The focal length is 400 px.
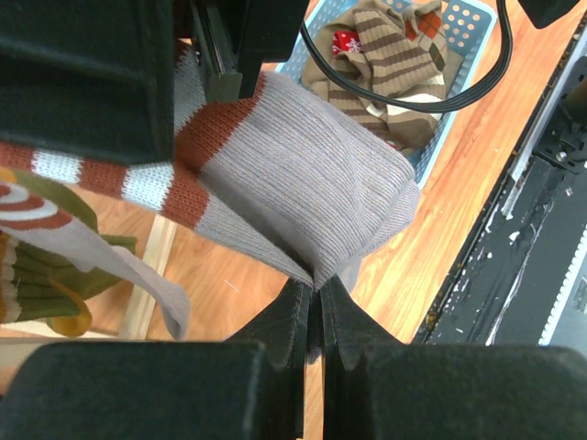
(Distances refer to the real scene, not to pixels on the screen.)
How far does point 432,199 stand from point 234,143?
448mm

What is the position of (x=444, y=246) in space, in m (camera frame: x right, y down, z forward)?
(0.191, 0.033, 0.487)

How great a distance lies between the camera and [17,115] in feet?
0.246

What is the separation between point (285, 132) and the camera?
0.108 meters

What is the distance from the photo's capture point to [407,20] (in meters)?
0.510

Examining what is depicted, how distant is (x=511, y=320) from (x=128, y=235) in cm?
47.1

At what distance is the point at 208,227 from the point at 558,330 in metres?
0.508

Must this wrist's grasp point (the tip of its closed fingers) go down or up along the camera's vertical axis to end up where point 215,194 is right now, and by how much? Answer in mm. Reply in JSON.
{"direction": "up", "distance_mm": 27}

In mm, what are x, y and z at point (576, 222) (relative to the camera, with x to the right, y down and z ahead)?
(376, 3, 497)

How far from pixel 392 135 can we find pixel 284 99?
0.404 meters

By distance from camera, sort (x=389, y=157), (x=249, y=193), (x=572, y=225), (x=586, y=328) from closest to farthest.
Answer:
(x=249, y=193)
(x=389, y=157)
(x=586, y=328)
(x=572, y=225)

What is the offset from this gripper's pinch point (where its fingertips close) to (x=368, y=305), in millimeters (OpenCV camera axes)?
(79, 81, 314)

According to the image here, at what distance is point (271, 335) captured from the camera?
0.082 meters

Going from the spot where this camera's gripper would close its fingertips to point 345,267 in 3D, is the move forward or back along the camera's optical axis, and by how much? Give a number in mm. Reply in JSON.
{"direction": "back", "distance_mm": 21}

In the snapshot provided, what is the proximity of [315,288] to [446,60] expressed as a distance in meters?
0.542

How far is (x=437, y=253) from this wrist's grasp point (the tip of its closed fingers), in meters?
0.377

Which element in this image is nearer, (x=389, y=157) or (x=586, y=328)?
(x=389, y=157)

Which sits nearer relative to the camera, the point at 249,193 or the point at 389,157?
the point at 249,193

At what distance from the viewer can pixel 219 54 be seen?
8.2cm

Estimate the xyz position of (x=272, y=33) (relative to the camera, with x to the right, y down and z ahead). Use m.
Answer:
(-0.004, -0.036, 0.077)

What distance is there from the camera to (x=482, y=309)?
0.463 metres

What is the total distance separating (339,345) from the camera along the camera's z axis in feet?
0.246

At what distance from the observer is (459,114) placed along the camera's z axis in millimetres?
546

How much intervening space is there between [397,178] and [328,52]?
1.479 ft

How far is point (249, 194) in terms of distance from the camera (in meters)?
0.108

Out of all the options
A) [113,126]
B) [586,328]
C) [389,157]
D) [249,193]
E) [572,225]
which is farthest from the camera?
[572,225]
